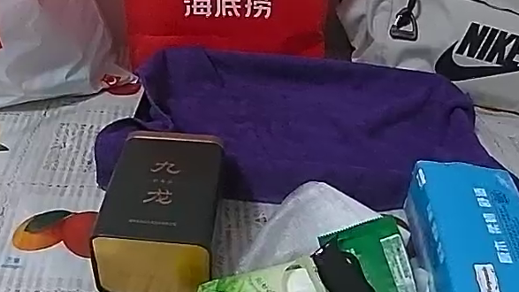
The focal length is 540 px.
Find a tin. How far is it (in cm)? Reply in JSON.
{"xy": [159, 208], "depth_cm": 35.9}
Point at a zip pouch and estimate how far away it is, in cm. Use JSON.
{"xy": [469, 31], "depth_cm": 55.1}
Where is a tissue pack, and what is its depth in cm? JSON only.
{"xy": [482, 265], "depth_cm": 32.4}
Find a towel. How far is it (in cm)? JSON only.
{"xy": [301, 119], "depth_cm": 55.1}
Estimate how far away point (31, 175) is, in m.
0.48
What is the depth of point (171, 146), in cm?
41.4
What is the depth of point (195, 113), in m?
0.56
